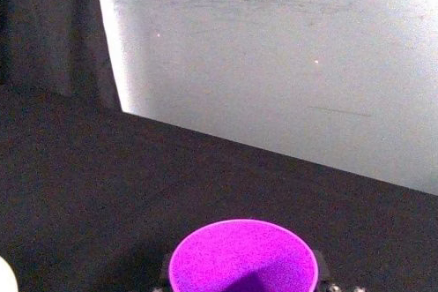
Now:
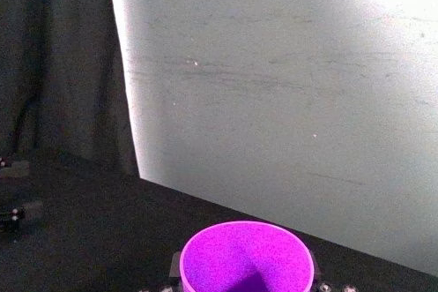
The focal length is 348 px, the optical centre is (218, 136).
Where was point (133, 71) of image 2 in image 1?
[111, 0]
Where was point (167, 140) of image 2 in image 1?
[153, 78]
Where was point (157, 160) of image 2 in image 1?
[143, 97]
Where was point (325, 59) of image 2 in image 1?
out of view
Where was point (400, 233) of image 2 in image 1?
[409, 169]
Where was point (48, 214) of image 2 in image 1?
[6, 148]
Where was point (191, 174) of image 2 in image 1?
[180, 114]
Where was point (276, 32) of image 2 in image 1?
out of view
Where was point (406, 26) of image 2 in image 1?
out of view
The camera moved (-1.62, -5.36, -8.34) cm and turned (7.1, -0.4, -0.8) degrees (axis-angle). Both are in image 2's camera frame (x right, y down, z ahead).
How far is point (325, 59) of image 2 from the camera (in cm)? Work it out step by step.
Same point in image 1: out of view, so can't triangulate
Depth by eye ≈ 68.7 cm
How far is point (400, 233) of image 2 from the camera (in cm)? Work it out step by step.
Same point in image 1: (409, 169)
Lens distortion: small
Corrected for the turn = (409, 169) rotated by (-7.1, 0.4, 0.8) degrees = (415, 216)
Parallax in y = 216 − 233 = -17 px
Pixels from centre = 216 − 136 = 80 px
Depth = (focal length × move down − pixels from centre × move ahead) ÷ parallax = (348 × (-5.36) − 80 × (-8.34)) ÷ (-17) = (-1865.28 − (-667.2)) ÷ (-17) = -1198.08 ÷ (-17) = 70.5 cm
